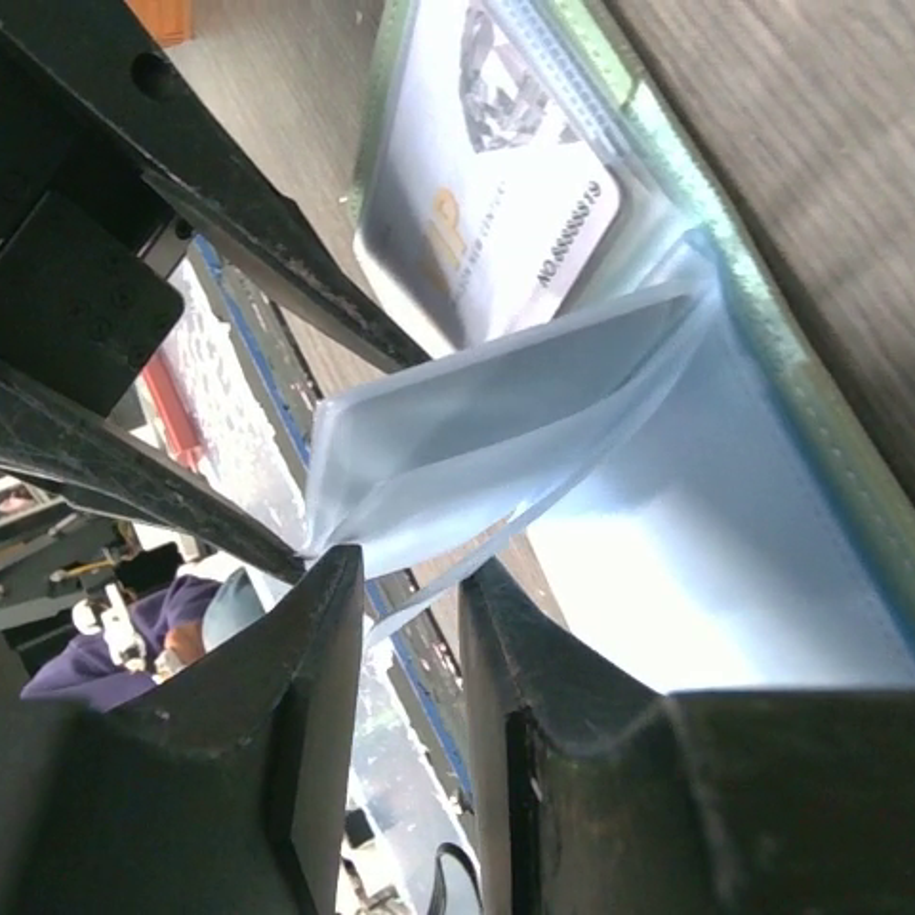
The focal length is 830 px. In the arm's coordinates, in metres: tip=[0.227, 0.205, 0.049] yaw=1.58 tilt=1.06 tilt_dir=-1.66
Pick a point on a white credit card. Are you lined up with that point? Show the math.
White credit card: at (490, 195)
Going straight down, the gripper lands at: (575, 491)
Offset right in the picture ≈ -0.030 m
Offset up in the picture ≈ 0.050 m
Picture right, in the arm's axes = (cos(yaw), sin(yaw)) = (cos(1.58), sin(1.58)) = (-0.009, 1.000)
Picture up, in the arm's axes = (-sin(yaw), cos(yaw)) = (-1.000, -0.009)
Move = offset right * picture right + offset up * picture up = -0.030 * (-0.009, 1.000) + 0.050 * (-1.000, -0.009) = (-0.050, -0.030) m
Target = tip + move = (0.227, 0.205) + (-0.050, -0.030) = (0.177, 0.175) m
Length of the move = sqrt((-0.050)^2 + (-0.030)^2) = 0.058 m
Lined up (within 0.02 m)? 0.058 >= 0.02, so no
